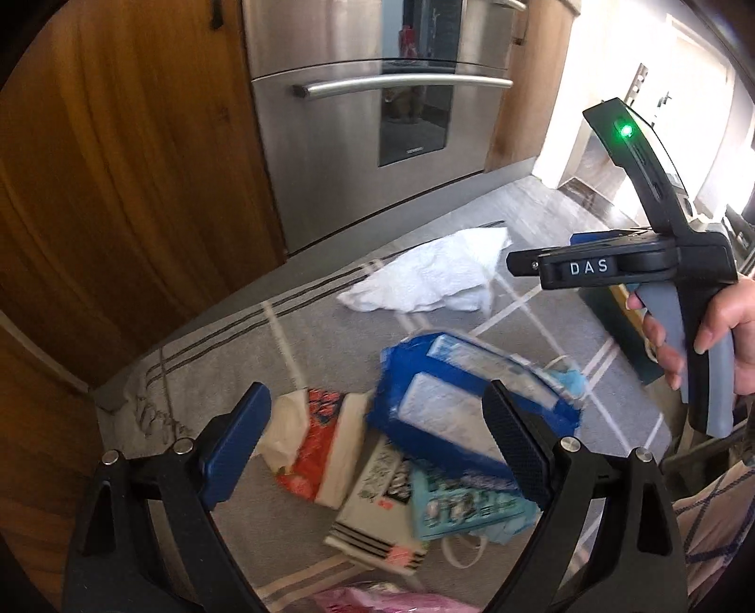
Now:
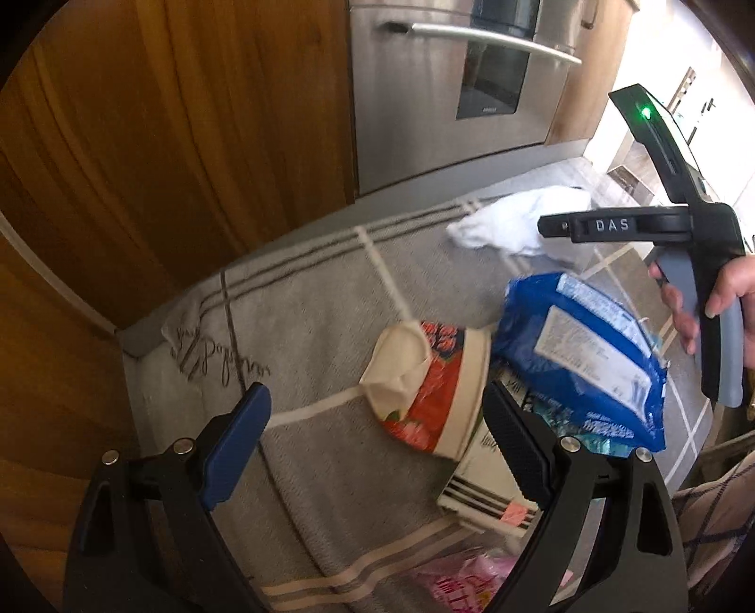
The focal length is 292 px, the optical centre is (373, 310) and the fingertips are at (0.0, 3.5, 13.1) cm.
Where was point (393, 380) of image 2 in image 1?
[276, 443]
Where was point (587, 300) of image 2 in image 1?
[463, 361]
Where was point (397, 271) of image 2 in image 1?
[294, 342]
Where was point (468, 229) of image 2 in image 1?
[358, 296]
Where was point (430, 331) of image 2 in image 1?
[313, 398]
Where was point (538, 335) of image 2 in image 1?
[401, 402]
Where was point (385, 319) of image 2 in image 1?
[282, 387]
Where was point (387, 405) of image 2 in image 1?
[277, 462]
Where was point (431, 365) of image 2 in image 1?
[310, 429]
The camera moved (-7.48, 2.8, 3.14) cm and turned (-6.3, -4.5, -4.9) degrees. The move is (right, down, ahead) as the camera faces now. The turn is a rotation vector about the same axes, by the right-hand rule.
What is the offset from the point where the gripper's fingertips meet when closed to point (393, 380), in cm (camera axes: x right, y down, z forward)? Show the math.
In image 1: (276, 443)
Lens distortion: too large to triangulate
Depth: about 17.3 cm
Right of the camera: about 1.2 cm
Down from the camera: about 4.3 cm
Offset = (right, down, depth) - fingertips = (1.2, 4.3, 17.3) - (0.0, 3.5, 13.1) = (1.2, 0.8, 4.2) cm
Would closing now pinch that exact spot? no
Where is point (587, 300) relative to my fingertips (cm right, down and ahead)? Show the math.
In image 1: (463, 361)
Lens distortion: too large to triangulate
Depth: about 16.8 cm
Right of the camera: about 15.3 cm
Down from the camera: about -0.7 cm
Offset = (right, down, depth) - fingertips = (15.3, -0.7, 16.8) - (0.0, 3.5, 13.1) = (15.3, -4.2, 3.7) cm
Would closing now pinch that exact spot? no
